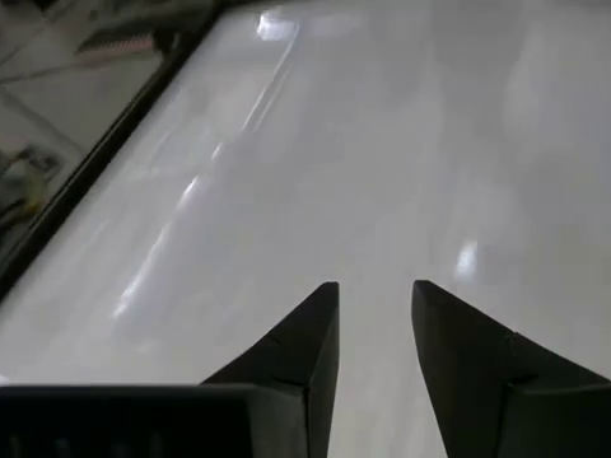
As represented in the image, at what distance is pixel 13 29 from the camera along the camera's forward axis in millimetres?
4463

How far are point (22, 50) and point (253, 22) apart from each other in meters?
5.152

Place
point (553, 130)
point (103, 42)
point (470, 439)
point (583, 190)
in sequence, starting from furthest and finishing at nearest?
1. point (103, 42)
2. point (553, 130)
3. point (583, 190)
4. point (470, 439)

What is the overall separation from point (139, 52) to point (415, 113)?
11.392 ft

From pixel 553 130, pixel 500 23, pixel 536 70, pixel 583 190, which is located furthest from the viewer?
pixel 500 23

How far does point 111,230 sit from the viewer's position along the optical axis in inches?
15.80

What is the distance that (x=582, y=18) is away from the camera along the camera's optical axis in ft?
1.064

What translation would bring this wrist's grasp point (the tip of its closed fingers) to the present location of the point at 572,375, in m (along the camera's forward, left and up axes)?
(-0.052, -0.019, -0.001)

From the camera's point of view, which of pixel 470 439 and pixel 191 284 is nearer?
pixel 470 439

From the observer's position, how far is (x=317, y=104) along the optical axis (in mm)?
396

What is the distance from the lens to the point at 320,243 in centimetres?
29.2

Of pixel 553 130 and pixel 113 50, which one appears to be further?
pixel 113 50

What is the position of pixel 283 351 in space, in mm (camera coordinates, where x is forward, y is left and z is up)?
(68, 4, -20)

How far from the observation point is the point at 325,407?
81mm

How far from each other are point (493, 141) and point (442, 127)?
0.141 ft

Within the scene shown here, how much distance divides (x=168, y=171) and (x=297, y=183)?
0.159m

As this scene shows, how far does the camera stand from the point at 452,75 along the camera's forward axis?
1.135 feet

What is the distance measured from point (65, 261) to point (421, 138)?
0.340 metres

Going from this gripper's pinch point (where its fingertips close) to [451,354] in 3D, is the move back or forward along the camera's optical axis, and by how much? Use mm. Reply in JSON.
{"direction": "back", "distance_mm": 33}

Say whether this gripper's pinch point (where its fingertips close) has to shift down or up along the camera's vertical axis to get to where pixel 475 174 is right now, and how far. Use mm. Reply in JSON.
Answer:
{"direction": "up", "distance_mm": 57}

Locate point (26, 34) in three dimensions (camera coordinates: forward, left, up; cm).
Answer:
(451.7, 289.9, 202.2)

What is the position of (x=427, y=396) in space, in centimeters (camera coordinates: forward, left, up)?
(20.3, -6.1, -8.5)

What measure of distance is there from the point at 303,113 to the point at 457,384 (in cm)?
35.3

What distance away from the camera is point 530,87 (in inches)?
11.88

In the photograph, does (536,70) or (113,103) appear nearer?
(536,70)

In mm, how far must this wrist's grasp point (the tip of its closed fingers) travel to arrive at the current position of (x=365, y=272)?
155

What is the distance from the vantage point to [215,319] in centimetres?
28.7
